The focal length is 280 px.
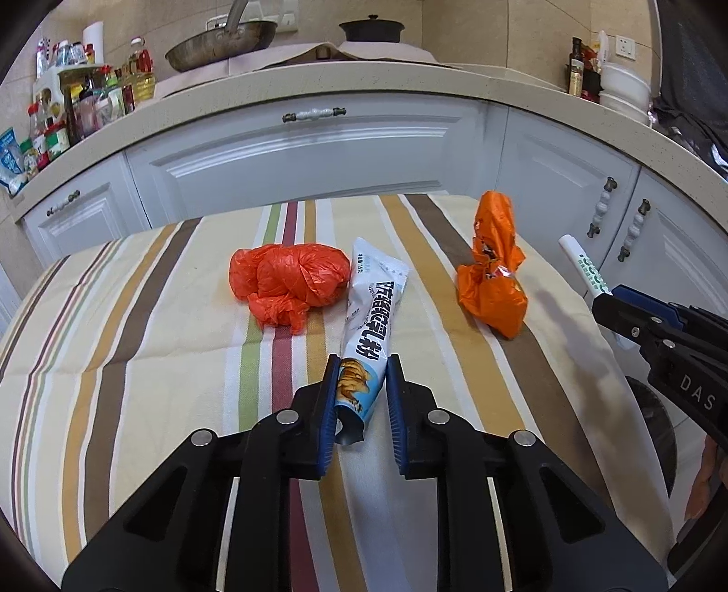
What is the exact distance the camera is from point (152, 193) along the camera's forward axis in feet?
1.394

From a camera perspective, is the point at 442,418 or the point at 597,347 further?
the point at 597,347

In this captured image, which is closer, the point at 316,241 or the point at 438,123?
the point at 316,241

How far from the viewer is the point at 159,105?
30.7 cm

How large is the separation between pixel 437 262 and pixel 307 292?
115 mm

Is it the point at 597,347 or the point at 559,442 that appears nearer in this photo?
the point at 559,442

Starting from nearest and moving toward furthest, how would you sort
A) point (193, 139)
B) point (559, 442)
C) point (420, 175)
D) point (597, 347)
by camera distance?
point (559, 442), point (597, 347), point (193, 139), point (420, 175)

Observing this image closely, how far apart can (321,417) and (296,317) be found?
94 mm

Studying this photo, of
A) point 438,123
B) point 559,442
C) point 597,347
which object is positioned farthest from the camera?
point 438,123

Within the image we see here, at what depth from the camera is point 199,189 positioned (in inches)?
18.15

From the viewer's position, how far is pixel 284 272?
0.537ft

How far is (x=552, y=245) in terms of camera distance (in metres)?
0.486

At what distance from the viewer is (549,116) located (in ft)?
1.182

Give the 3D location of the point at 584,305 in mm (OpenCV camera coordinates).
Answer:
(192, 8, 191)

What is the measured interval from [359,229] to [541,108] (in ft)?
1.512

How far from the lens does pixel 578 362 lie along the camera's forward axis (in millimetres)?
147

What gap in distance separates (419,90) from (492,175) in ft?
0.922

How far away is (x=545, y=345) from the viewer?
16.0 centimetres

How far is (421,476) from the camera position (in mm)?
67

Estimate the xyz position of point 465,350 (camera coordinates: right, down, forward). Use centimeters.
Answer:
(6.2, 3.3, 16.2)

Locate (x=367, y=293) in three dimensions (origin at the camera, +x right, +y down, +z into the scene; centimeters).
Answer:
(0.2, -0.1, 15.5)

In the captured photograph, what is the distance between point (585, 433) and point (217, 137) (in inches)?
24.48
